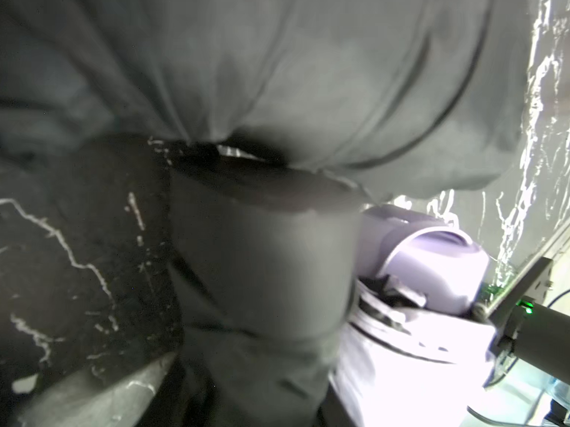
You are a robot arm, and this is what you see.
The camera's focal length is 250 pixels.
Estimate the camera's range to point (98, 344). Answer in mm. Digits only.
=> 75
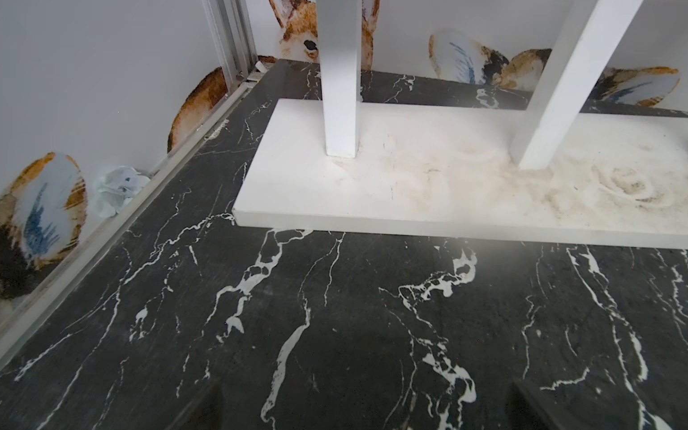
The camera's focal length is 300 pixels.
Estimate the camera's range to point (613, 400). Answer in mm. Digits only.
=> 142
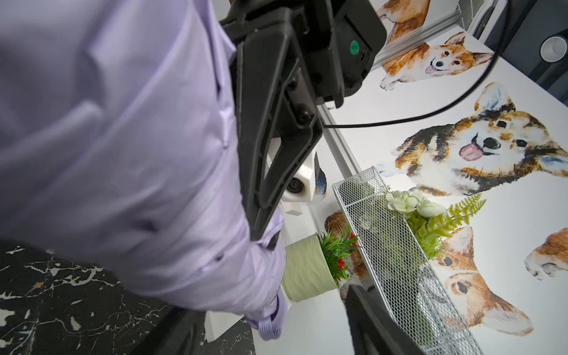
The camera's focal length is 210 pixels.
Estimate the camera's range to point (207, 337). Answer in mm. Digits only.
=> 378
